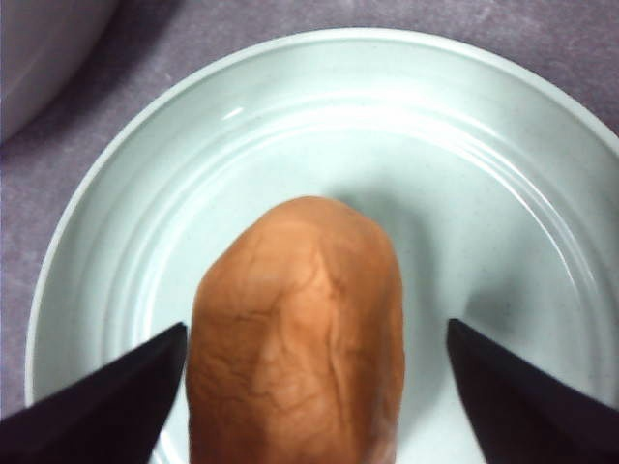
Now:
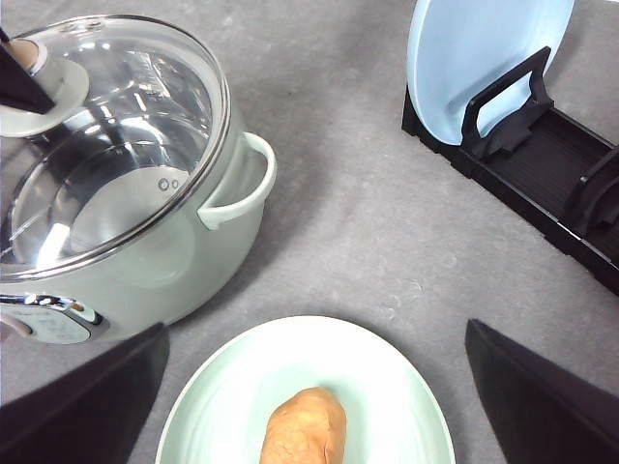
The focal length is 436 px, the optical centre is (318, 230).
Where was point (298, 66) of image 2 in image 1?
out of view
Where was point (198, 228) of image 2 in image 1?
out of view
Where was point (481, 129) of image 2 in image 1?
out of view
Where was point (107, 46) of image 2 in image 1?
out of view
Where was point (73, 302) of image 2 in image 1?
out of view
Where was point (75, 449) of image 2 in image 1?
on the gripper
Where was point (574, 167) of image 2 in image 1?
out of view
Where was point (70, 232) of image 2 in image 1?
out of view
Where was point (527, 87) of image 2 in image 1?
out of view
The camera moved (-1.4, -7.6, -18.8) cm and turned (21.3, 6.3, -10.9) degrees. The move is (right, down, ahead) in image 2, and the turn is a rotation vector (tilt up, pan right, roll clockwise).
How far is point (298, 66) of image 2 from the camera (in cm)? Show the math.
In image 1: out of view, so can't triangulate
Depth by eye: about 52.7 cm
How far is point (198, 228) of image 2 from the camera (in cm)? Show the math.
In image 1: out of view, so can't triangulate
Depth by eye: about 29.2 cm
